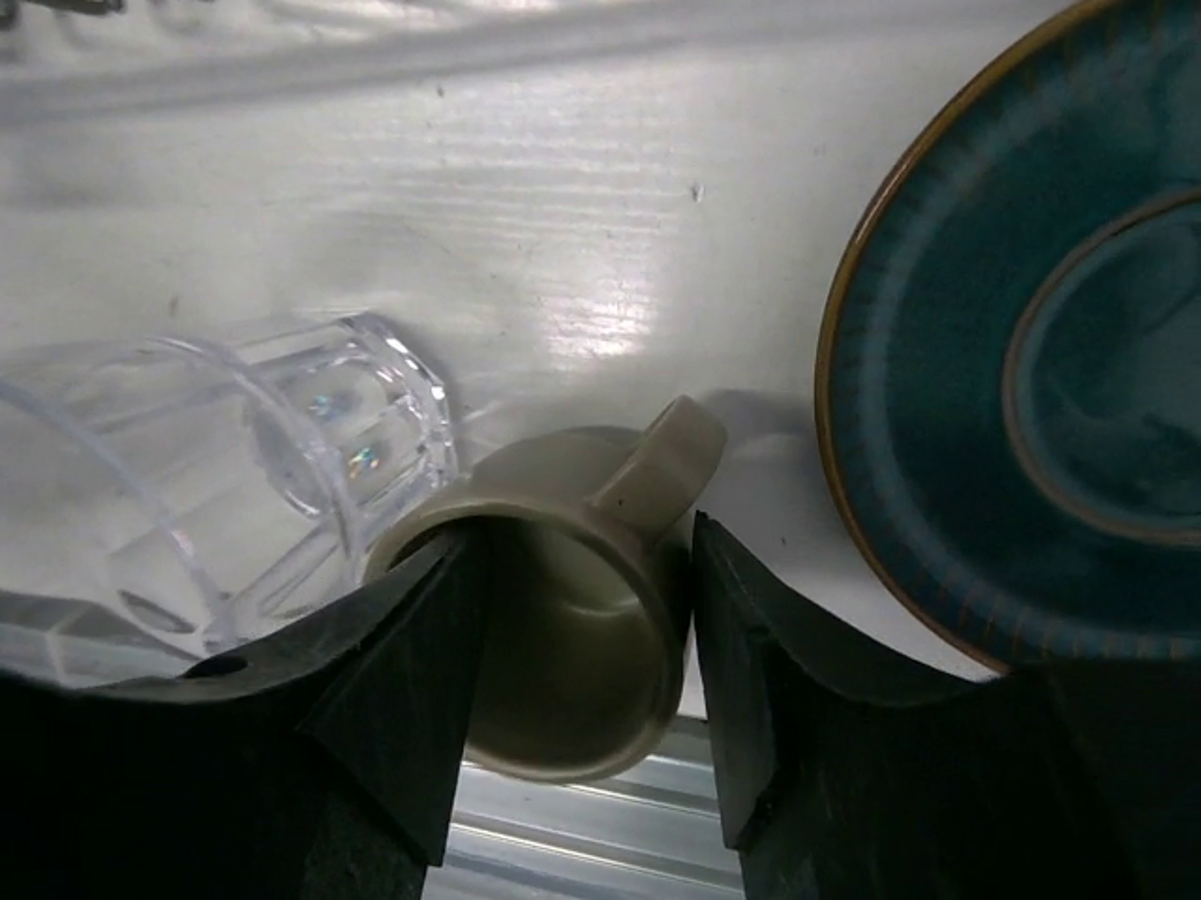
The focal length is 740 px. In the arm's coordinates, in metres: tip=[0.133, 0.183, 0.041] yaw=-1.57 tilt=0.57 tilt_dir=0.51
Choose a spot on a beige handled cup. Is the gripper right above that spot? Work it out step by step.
Beige handled cup: at (582, 674)
Spot straight below the gripper: (638, 470)
Gap right in the picture ≈ -0.003 m
Gap up in the picture ≈ -0.036 m
Picture right, in the arm's axes = (cos(yaw), sin(yaw)) = (cos(-1.57), sin(-1.57)) = (0.001, -1.000)
Picture up, in the arm's axes = (-sin(yaw), cos(yaw)) = (1.000, 0.001)
Move = gap right · picture right + gap up · picture up = -0.003 · (0.001, -1.000) + (-0.036) · (1.000, 0.001) = (-0.036, 0.003) m
New position = tip + move = (0.133, 0.183) + (-0.036, 0.003) = (0.097, 0.186) m
Length of the move = √((-0.036)² + 0.003²) = 0.036 m
Lined up (within 0.02 m)? 0.036 ≥ 0.02, so no
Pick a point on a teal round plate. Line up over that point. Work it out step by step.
Teal round plate: at (1010, 351)
Spot straight below the gripper: (638, 470)
Gap right in the picture ≈ 0.076 m
Gap up in the picture ≈ 0.037 m
Picture right, in the arm's axes = (cos(yaw), sin(yaw)) = (cos(-1.57), sin(-1.57)) = (0.001, -1.000)
Picture up, in the arm's axes = (-sin(yaw), cos(yaw)) = (1.000, 0.001)
Move = gap right · picture right + gap up · picture up = 0.076 · (0.001, -1.000) + 0.037 · (1.000, 0.001) = (0.037, -0.076) m
New position = tip + move = (0.133, 0.183) + (0.037, -0.076) = (0.170, 0.107) m
Length of the move = √(0.037² + (-0.076)²) = 0.085 m
Lined up to begin with (within 0.02 m)? 0.085 ≥ 0.02, so no
